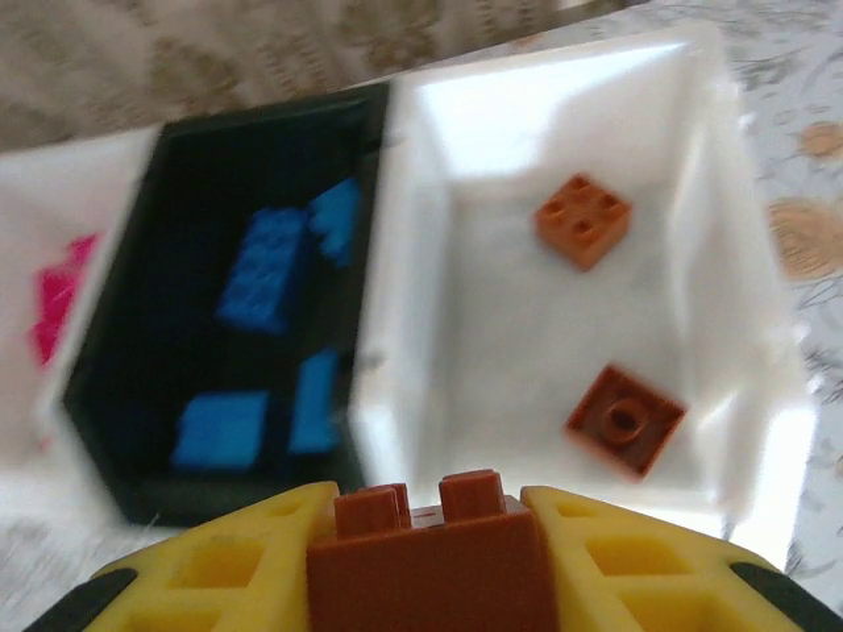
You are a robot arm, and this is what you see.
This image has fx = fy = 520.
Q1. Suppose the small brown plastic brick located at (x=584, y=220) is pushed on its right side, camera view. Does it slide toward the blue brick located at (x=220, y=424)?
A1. Yes.

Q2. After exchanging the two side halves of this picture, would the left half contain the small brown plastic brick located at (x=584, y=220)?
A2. Yes.

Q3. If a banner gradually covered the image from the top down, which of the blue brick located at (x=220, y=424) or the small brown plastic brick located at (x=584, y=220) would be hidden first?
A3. The small brown plastic brick.

